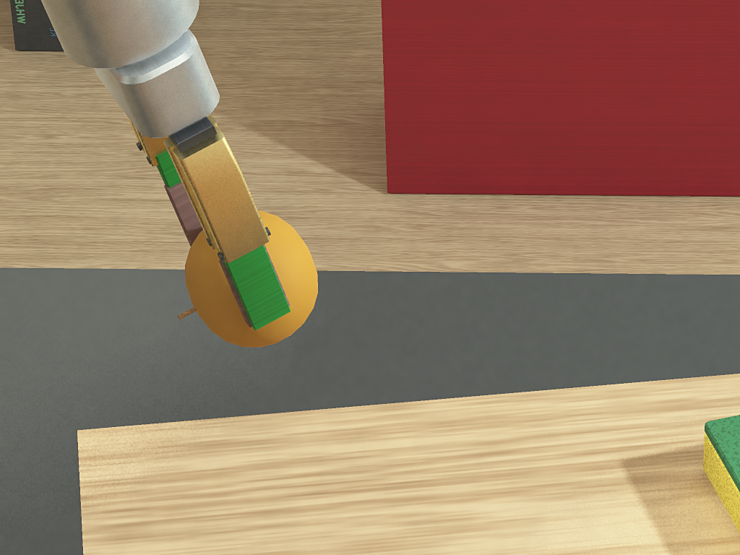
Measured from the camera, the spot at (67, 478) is 1.86 metres away.
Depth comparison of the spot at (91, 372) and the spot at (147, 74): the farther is the spot at (91, 372).
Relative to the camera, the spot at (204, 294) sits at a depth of 1.74 metres.
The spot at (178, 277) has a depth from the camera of 2.00 metres.
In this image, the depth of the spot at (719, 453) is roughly 1.81 metres.
